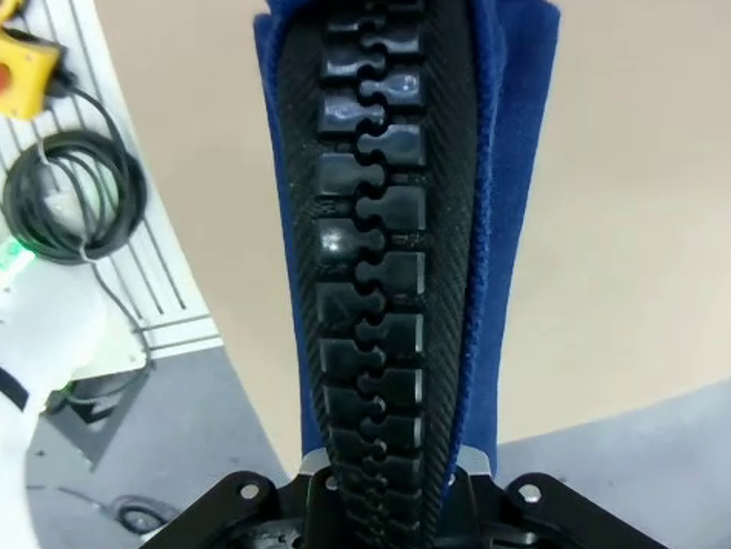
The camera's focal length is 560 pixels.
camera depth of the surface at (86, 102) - 510 millimetres
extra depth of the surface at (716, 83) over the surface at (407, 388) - 307 millimetres
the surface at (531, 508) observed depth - 96 millimetres
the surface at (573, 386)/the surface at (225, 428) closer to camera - the surface at (573, 386)
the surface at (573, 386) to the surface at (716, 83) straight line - 325 millimetres
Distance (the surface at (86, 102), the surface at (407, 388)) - 561 millimetres
